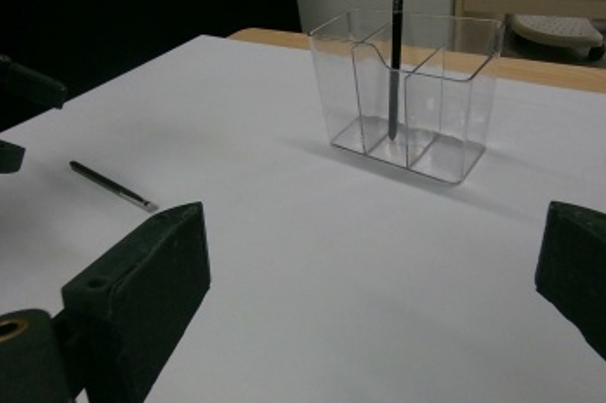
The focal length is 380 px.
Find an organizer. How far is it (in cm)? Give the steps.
Position in the image: (452, 44)
Endpoints: (320, 88), (492, 103)
Size in pixels = √((492 − 320)² + (103 − 88)²) = 173 px
Physical size ≈ 13.1 cm
Depth = focal length × physical size / size in pixels = 380 × 13.1 / 173 = 28.8 cm
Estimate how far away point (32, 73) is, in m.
0.315
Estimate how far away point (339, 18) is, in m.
0.302
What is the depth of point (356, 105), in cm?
29.3
